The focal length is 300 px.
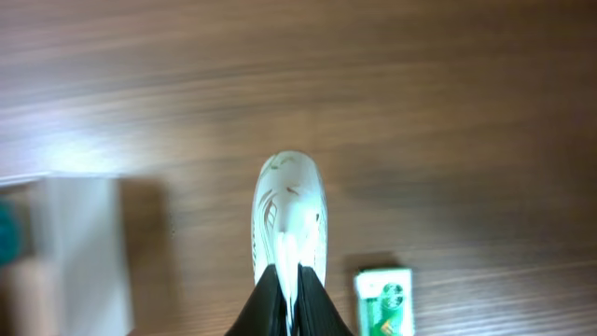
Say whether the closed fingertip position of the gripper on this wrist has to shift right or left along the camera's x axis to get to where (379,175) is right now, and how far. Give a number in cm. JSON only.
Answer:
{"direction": "right", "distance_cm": 9.9}

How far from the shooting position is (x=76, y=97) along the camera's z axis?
36.6 cm

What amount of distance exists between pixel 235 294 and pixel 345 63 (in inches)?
11.98

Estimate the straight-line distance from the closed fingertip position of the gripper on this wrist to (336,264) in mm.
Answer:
275

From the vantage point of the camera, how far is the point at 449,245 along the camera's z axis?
0.353 metres

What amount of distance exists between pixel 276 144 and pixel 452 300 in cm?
27.6

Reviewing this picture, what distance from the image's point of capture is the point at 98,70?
1.205 feet

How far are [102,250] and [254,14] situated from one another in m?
0.319

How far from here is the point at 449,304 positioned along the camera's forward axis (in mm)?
350

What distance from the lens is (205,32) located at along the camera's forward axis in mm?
368

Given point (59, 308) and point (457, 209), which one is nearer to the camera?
point (59, 308)

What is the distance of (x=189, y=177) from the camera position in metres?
0.360

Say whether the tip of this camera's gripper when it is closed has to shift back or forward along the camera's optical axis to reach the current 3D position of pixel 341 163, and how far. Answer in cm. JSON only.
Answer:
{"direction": "forward", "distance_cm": 26.4}

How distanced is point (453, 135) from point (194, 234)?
12.97 inches

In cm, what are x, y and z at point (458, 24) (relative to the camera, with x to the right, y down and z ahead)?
(19.8, -17.3, 36.5)

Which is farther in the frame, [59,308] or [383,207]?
[383,207]

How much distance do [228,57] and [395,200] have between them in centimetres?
26.4

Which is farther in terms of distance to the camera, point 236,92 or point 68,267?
point 236,92

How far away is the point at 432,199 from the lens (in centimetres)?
35.5

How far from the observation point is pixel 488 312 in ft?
1.146

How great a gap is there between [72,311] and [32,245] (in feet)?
0.504

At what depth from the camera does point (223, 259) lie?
0.356 m

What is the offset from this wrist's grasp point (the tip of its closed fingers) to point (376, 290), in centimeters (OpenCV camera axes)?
(8.8, 10.0, 23.3)

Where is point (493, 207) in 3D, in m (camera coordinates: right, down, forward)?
(0.234, 0.048, 0.354)

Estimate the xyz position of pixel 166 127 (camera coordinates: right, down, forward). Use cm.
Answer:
(-15.6, -4.8, 36.3)
